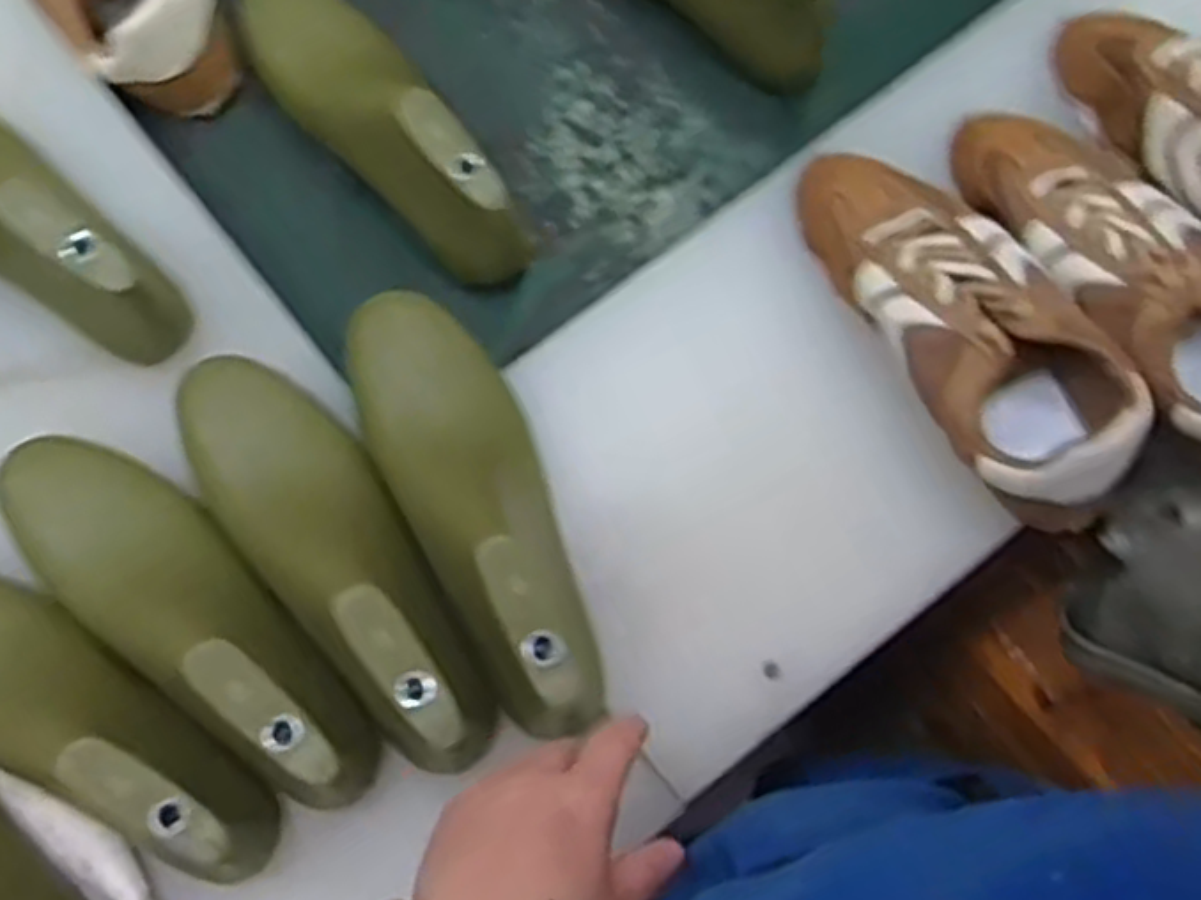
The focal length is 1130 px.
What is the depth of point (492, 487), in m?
0.530
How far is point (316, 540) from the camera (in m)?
0.529
